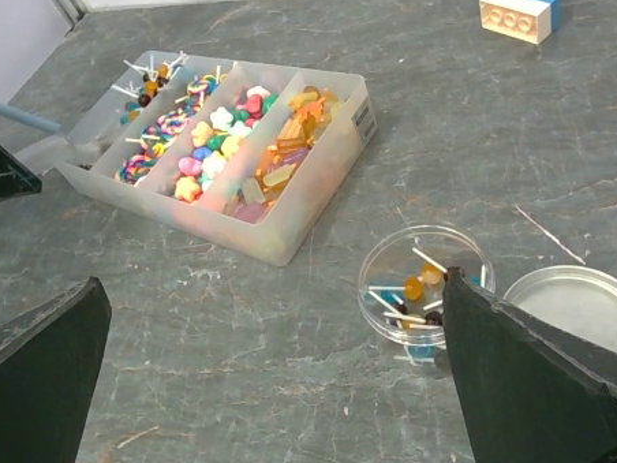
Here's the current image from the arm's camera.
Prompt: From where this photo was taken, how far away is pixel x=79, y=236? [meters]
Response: Roughly 0.580 m from the viewpoint.

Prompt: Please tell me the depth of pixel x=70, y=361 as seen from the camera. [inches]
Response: It's 4.7 in away.

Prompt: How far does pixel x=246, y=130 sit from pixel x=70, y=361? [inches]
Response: I get 17.4 in.

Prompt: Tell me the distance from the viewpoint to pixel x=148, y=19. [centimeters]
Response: 82.7 cm from the camera.

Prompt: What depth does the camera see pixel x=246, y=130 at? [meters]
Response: 0.544 m or so.

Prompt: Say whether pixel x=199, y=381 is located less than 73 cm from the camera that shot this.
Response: yes

